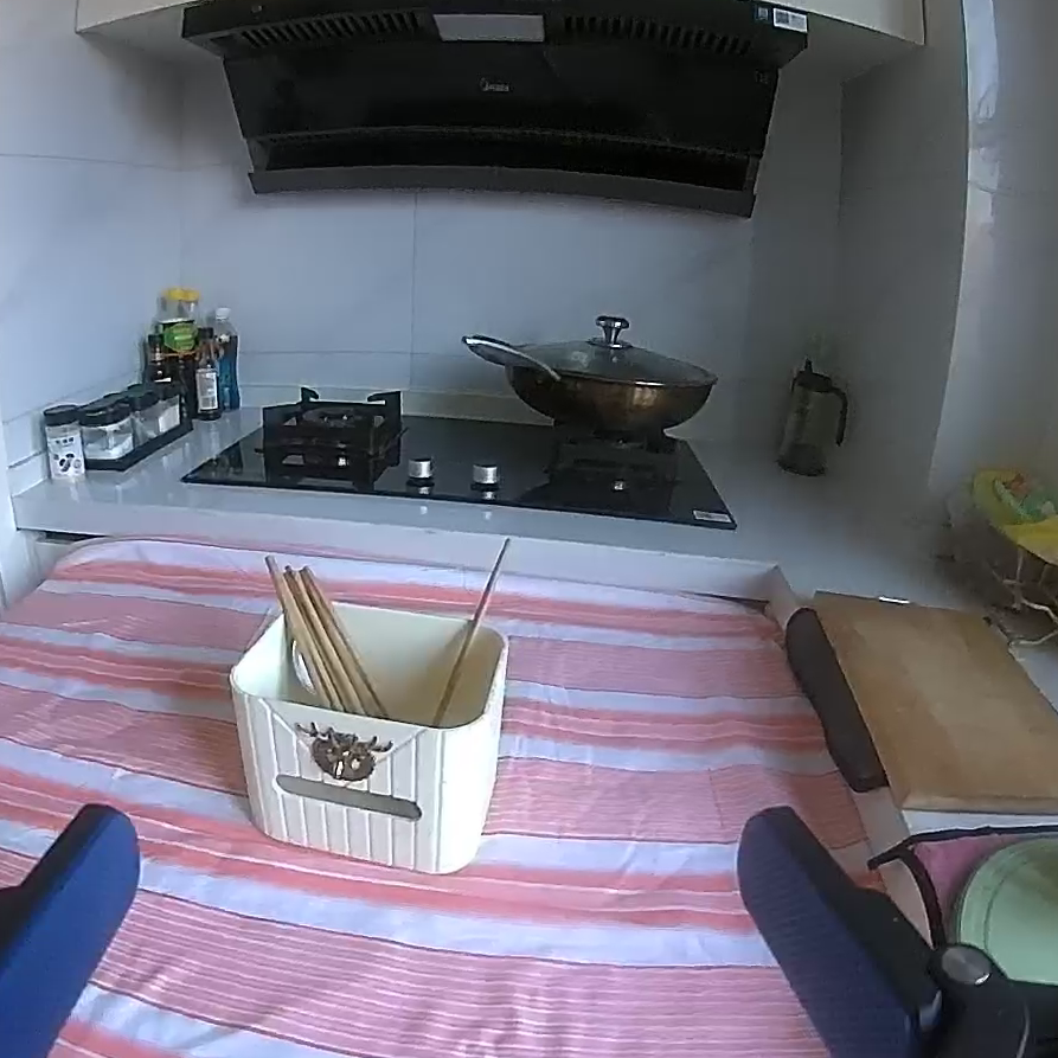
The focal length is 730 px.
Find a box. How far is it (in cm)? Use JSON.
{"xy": [391, 792], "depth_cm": 43.4}
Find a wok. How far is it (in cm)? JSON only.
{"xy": [609, 385], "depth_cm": 92.4}
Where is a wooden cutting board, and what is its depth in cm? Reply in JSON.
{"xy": [964, 733], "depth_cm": 46.1}
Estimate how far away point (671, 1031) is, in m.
0.346
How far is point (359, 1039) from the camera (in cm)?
34.6
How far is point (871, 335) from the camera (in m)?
0.958
